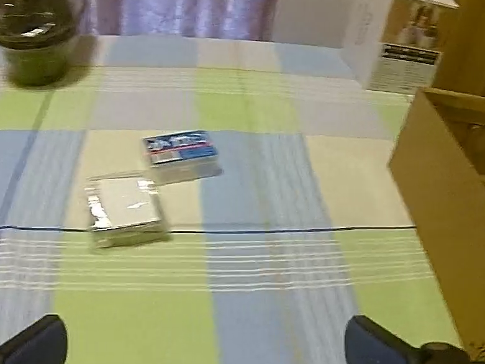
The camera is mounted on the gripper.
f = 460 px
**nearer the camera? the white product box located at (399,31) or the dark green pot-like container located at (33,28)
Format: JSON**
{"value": "dark green pot-like container"}

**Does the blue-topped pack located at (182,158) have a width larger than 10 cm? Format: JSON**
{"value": false}

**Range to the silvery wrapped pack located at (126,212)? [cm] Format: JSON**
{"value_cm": 44.9}

